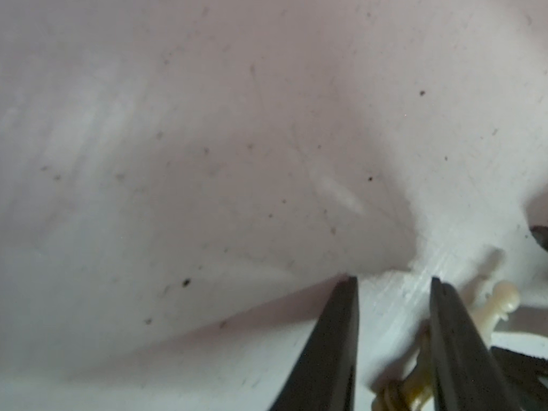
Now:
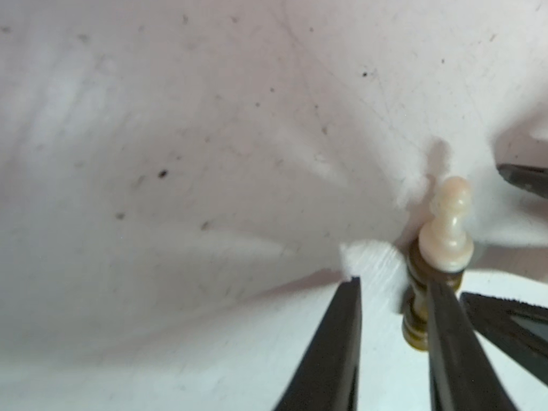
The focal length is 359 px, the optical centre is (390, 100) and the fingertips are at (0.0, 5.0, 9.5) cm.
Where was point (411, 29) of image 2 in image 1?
[413, 134]
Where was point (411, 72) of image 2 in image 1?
[414, 172]
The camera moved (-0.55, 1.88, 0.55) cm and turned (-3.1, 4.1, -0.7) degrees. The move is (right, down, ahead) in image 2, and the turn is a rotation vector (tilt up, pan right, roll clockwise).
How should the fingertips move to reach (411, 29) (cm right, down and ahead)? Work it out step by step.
Match in image 1: (413, 134)
Lens distortion: small
Corrected for the turn = (413, 134) rotated by (3.1, -4.1, 0.7) degrees = (387, 115)
Parallax in y = 115 − 29 = 86 px
Pixels from centre = 115 − 100 = 15 px
Depth = (focal length × move down − pixels from centre × move ahead) ÷ parallax = (359 × 1.88 − 15 × 0.55) ÷ 86 = (674.92 − 8.25) ÷ 86 = 666.67 ÷ 86 = 7.8 cm
Right of the camera = (x − centre x) × depth ÷ focal length = (411 − 390) × 7.8 ÷ 359 = 0.5 cm
Down from the camera = (y − centre y) × depth ÷ focal length = (29 − 100) × 7.8 ÷ 359 = -1.5 cm
From the fingertips = (right, down, depth) − fingertips = (0.5, -1.5, 7.8) − (0.0, 5.0, 9.5) = (0.5, -6.5, -1.7) cm
Would closing now pinch that exact spot? no
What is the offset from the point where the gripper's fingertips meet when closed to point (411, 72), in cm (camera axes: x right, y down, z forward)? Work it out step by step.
Match in image 1: (414, 172)
Lens distortion: small, but non-square pixels can throw off triangulation
Depth by eye ≈ 8.8 cm
Right of the camera = (x − centre x) × depth ÷ focal length = (411 − 390) × 8.8 ÷ 359 = 0.5 cm
Down from the camera = (y − centre y) × depth ÷ focal length = (72 − 100) × 8.8 ÷ 359 = -0.7 cm
From the fingertips = (right, down, depth) − fingertips = (0.5, -0.7, 8.8) − (0.0, 5.0, 9.5) = (0.5, -5.7, -0.7) cm
Would closing now pinch that exact spot? no
